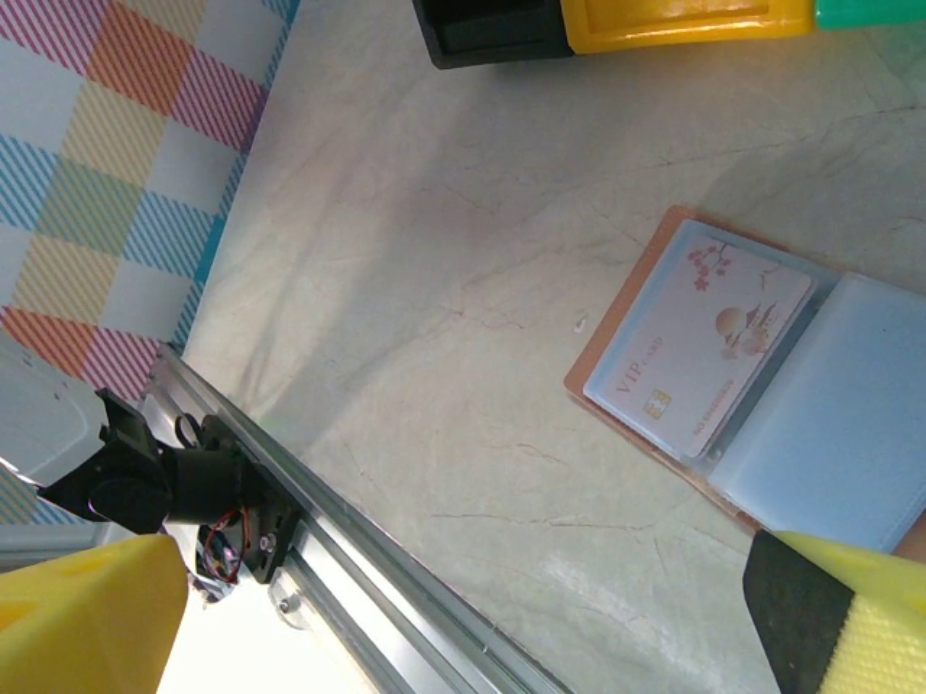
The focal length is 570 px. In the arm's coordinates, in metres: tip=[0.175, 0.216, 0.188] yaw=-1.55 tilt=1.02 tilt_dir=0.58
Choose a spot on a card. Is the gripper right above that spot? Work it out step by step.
Card: pixel (715, 304)
Going straight down, the gripper lands at: (766, 553)
Offset right in the picture ≈ 0.000 m
Offset up in the picture ≈ 0.101 m
Picture right, in the arm's axes = (cos(yaw), sin(yaw)) = (cos(-1.55), sin(-1.55)) = (0.021, -1.000)
Picture up, in the arm's axes = (-sin(yaw), cos(yaw)) = (1.000, 0.021)
Move = offset right * picture right + offset up * picture up = 0.000 * (0.021, -1.000) + 0.101 * (1.000, 0.021) = (0.101, 0.002) m
Target = tip + move = (0.175, 0.216) + (0.101, 0.002) = (0.276, 0.218) m
Length of the move = sqrt(0.101^2 + 0.002^2) = 0.101 m
Lined up (within 0.02 m)? 0.101 >= 0.02, so no
